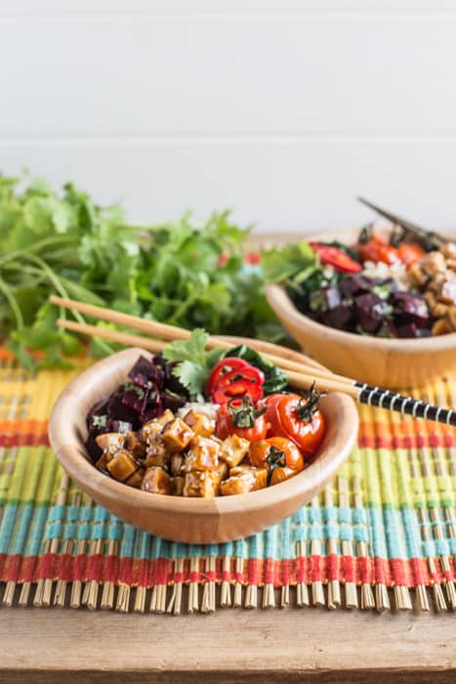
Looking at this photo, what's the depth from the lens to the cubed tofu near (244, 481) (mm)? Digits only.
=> 671
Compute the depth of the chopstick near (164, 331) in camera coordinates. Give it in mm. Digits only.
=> 802
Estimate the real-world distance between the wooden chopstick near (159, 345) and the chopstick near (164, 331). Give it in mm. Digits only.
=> 13
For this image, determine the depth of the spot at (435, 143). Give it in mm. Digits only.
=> 1107
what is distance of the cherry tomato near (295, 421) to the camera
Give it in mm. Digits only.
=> 709
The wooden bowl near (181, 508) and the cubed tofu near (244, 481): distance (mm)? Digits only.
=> 37
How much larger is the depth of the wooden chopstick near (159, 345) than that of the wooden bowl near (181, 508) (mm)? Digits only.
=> 139
